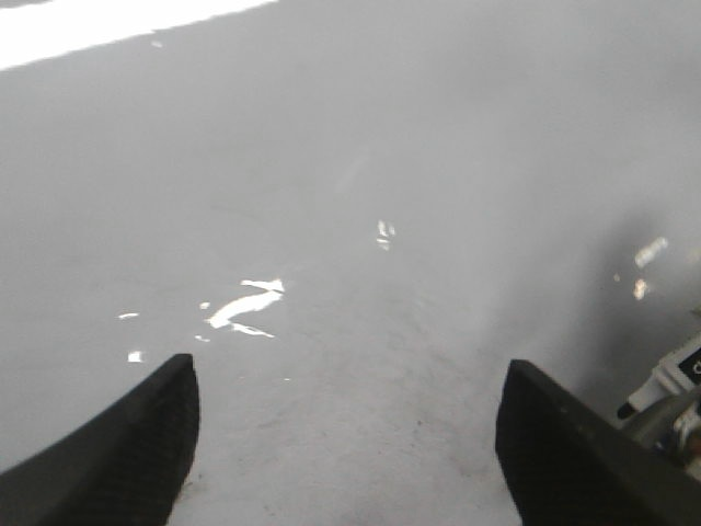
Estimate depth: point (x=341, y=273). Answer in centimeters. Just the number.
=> 24.3
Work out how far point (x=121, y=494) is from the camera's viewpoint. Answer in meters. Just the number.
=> 0.077
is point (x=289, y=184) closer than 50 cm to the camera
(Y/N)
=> Y
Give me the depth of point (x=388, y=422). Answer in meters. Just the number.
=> 0.239
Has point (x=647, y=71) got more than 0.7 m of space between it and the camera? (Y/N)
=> N
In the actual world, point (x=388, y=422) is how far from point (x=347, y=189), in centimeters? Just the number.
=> 10.6
